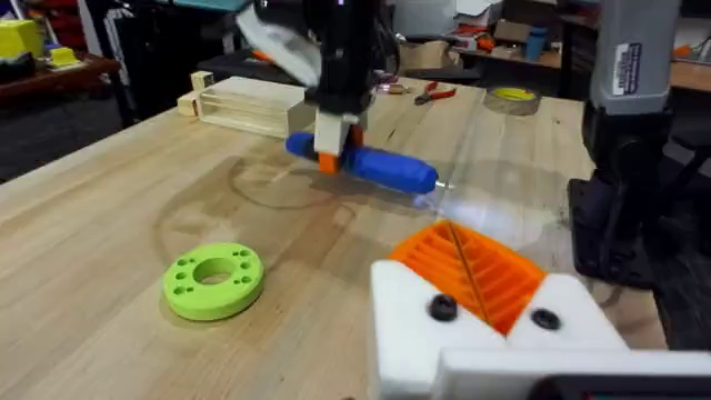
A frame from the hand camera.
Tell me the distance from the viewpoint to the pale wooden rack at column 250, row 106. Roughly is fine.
68 cm

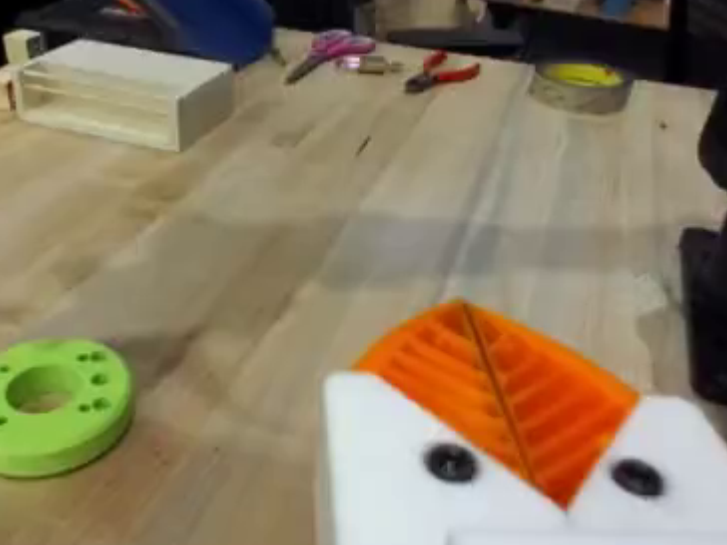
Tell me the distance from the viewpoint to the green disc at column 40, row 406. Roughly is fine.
37 cm

